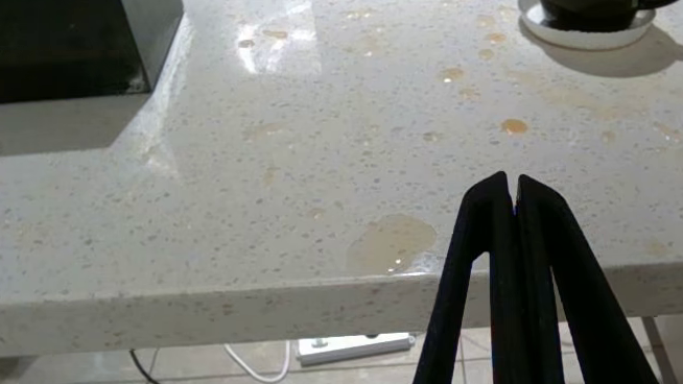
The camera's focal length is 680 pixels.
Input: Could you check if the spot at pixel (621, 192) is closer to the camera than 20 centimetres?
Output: no
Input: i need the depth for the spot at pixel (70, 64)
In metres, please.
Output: I'd say 0.463 metres.
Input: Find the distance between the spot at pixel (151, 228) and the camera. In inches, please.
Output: I'd say 14.5 inches.
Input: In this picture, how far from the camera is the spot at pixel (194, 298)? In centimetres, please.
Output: Roughly 33.0 centimetres.
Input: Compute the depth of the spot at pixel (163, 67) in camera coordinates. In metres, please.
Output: About 0.501 metres from the camera.
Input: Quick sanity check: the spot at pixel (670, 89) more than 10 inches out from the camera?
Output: yes
